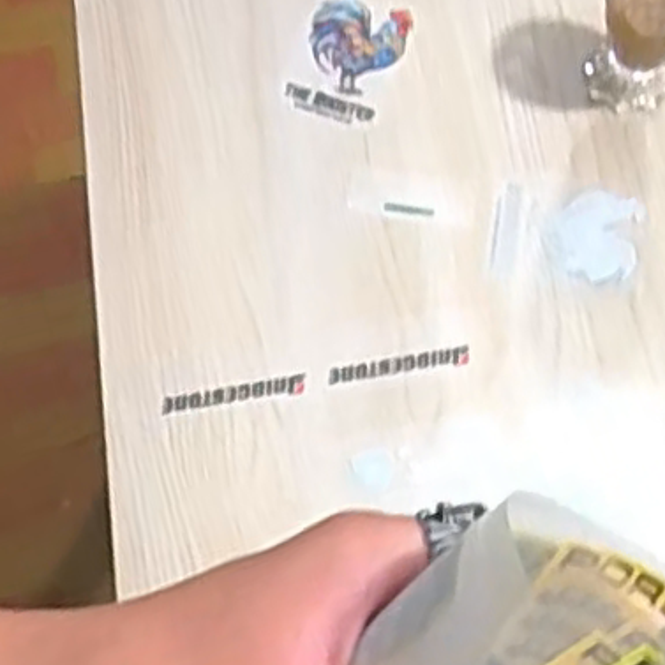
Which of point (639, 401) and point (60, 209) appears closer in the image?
point (639, 401)

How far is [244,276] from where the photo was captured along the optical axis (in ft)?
2.396

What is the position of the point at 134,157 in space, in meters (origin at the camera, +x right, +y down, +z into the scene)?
(-0.142, -0.125, 0.762)

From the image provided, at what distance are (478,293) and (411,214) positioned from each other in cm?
8.1

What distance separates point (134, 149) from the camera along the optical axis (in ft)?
2.506

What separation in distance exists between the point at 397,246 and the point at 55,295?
90.2 cm

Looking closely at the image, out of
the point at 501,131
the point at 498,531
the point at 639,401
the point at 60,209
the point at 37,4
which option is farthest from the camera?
the point at 37,4

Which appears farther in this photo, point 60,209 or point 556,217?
point 60,209

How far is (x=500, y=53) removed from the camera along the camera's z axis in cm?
78.8

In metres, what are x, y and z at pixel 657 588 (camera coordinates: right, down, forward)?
(0.068, 0.054, 0.215)

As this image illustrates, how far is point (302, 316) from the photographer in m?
0.713

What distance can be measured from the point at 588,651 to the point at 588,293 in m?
0.522

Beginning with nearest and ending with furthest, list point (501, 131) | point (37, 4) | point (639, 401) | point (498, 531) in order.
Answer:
point (498, 531) → point (639, 401) → point (501, 131) → point (37, 4)

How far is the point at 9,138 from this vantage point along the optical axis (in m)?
1.786

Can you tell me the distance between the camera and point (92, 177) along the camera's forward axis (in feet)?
2.495

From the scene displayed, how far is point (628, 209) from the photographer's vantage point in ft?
2.408

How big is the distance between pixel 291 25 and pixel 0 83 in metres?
1.146

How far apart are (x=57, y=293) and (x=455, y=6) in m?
0.885

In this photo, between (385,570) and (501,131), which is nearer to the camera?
(385,570)

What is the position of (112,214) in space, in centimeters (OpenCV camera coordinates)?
(-15.6, -8.3, 74.8)

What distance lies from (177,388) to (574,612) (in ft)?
1.659

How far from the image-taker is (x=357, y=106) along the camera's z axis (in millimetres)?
775

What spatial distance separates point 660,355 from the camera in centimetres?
69.9
